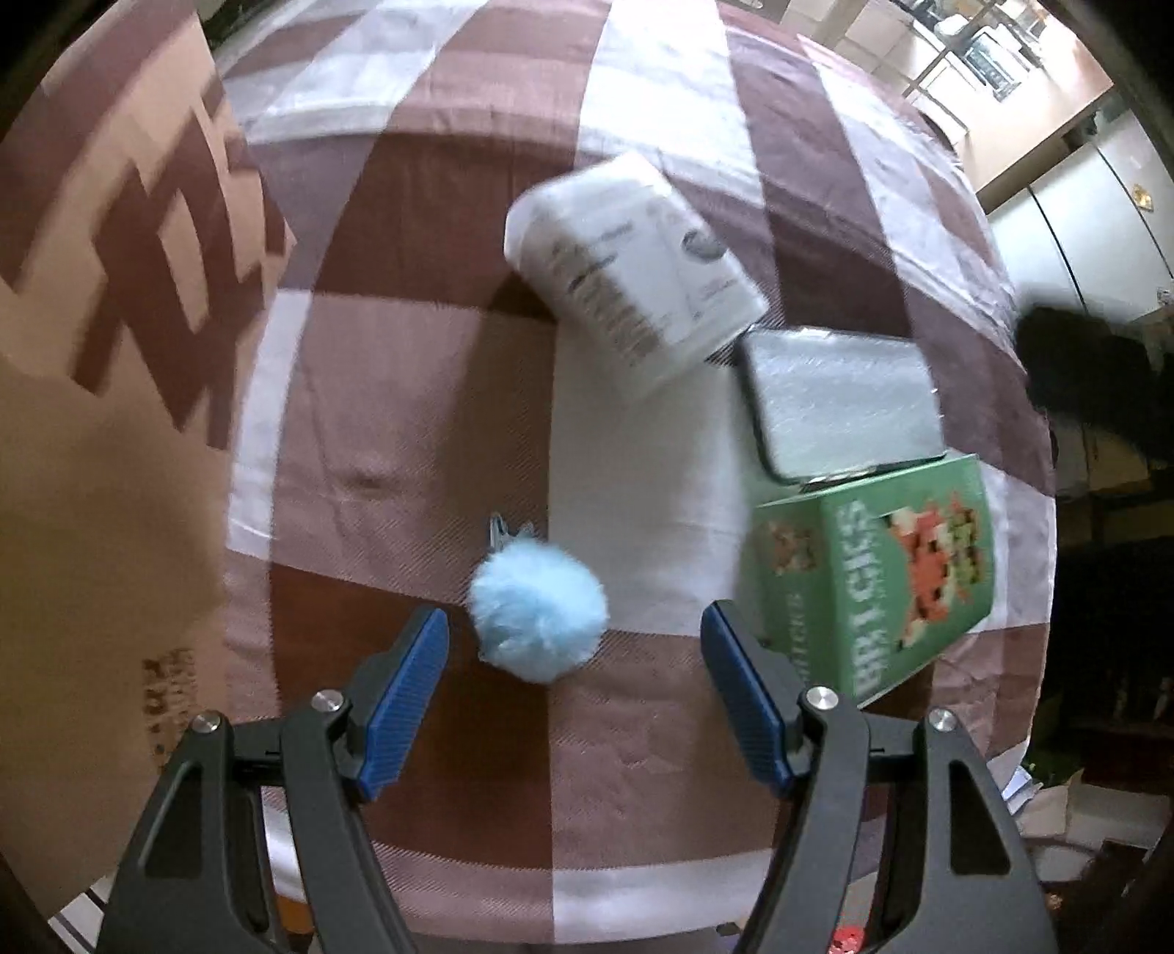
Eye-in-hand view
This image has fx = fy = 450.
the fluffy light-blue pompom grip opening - 42 mm
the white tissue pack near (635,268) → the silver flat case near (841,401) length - 115 mm
